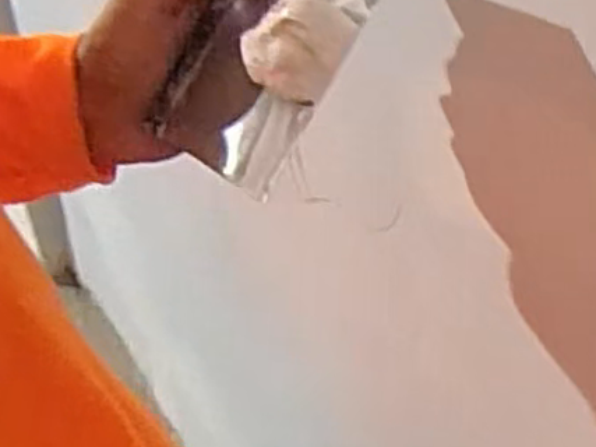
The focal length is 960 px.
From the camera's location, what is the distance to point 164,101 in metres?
0.477

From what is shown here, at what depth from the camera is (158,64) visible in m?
0.469

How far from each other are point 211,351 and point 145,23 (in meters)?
0.624

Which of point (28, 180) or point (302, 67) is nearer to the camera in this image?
point (302, 67)

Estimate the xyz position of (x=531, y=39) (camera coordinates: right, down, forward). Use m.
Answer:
(0.106, -0.084, 0.427)

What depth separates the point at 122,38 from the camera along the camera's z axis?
18.19 inches

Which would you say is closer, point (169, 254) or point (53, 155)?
point (53, 155)

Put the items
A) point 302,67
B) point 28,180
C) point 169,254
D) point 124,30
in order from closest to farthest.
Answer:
1. point 302,67
2. point 124,30
3. point 28,180
4. point 169,254

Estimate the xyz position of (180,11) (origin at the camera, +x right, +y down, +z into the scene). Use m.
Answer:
(-0.055, -0.100, 0.460)

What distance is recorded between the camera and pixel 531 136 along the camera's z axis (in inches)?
17.99

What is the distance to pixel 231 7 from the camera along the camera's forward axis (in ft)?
1.536

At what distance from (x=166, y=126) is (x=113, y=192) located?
510 millimetres

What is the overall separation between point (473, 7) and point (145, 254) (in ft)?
2.054

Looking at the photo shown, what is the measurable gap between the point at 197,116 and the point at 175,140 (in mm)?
18

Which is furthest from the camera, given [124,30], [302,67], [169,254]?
[169,254]

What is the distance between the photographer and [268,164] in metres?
0.433

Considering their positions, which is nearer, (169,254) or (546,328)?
(546,328)

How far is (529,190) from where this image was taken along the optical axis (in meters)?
0.473

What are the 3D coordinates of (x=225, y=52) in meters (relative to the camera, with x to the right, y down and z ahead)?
(-0.035, -0.084, 0.473)

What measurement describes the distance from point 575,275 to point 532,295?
3.7 centimetres

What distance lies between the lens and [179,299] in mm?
1036

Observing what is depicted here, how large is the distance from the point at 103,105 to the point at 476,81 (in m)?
0.184

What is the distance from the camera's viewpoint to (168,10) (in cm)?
45.9
